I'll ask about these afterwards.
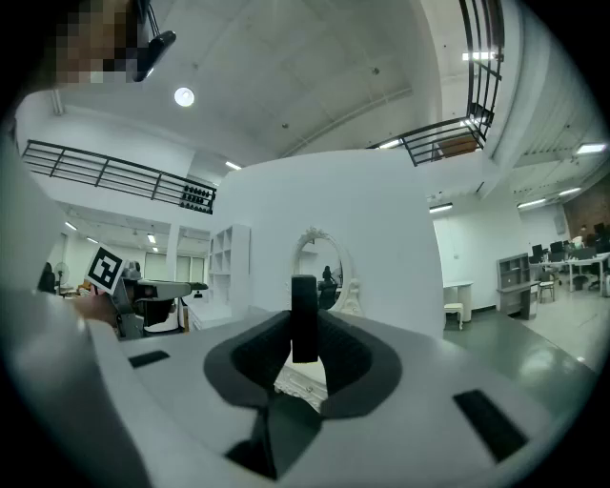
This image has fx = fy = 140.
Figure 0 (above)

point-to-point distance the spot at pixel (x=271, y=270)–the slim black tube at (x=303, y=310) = 4.7 feet
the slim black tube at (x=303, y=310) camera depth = 0.3 feet
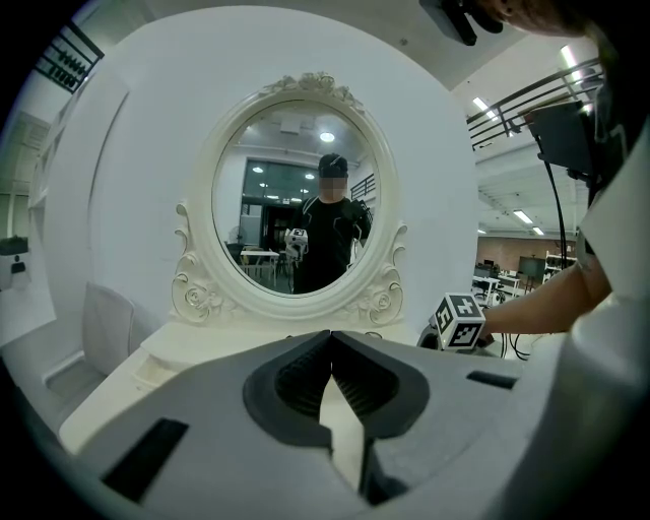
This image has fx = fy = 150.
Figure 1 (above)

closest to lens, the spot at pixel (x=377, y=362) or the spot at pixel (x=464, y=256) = the spot at pixel (x=377, y=362)
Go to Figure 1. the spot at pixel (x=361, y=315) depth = 1.4 feet
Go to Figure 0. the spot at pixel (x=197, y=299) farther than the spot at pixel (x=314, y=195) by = 3.0 feet
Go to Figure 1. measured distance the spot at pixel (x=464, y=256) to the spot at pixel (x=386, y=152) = 1.8 feet
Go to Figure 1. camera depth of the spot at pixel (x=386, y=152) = 1.2 feet
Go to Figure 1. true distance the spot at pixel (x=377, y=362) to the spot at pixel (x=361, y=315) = 1.3 feet
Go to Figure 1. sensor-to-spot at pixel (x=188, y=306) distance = 1.0 feet
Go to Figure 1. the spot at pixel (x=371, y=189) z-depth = 1.4 feet
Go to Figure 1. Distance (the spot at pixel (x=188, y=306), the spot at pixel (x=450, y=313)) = 1.9 feet
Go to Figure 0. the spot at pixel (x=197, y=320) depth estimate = 4.2 feet
